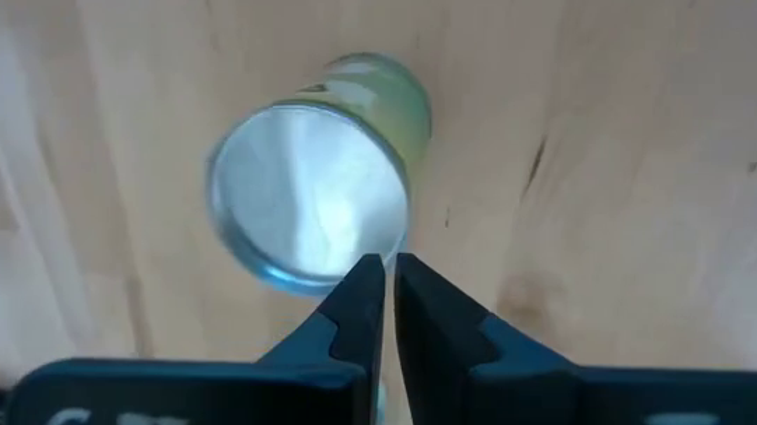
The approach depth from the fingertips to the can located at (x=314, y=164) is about 1.3 in.
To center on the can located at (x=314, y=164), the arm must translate left.
